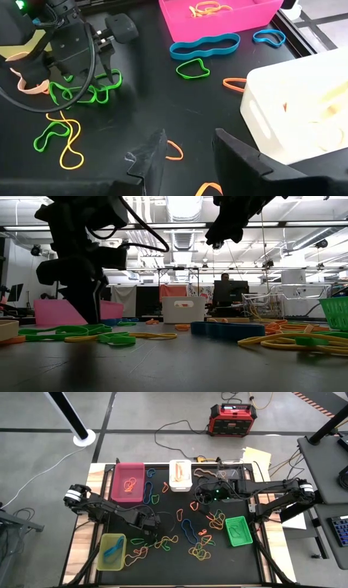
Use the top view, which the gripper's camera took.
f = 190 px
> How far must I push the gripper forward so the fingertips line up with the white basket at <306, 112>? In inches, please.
7.9
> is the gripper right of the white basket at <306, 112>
Nope
